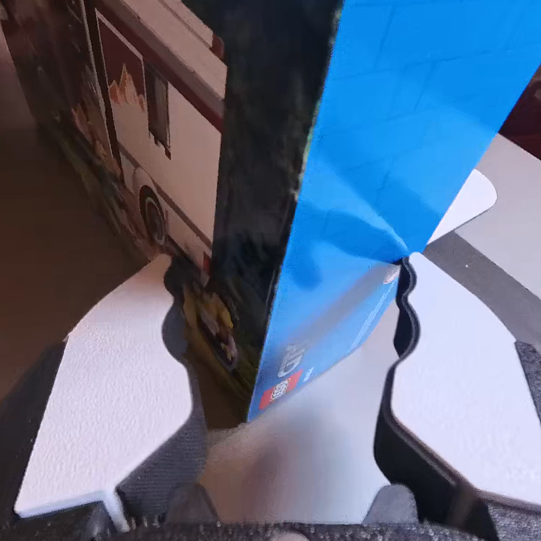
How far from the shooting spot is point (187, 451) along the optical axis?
72 millimetres

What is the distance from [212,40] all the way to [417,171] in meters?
0.051

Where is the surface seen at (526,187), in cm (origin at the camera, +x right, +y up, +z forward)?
(20.5, 6.5, 30.4)

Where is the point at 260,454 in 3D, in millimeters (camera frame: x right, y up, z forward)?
(-3, -77, 162)

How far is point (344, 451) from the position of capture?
16.6cm

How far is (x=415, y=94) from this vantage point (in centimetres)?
7.0

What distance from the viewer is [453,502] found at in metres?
0.061

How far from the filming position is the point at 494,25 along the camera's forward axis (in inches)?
2.70

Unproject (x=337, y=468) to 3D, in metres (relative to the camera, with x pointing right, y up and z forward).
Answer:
(0.029, -0.083, 0.161)

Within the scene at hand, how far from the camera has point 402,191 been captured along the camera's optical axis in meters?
0.093

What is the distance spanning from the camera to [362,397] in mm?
182

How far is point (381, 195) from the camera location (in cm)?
8.8

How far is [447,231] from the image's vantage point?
0.257m

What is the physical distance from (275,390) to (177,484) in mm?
79
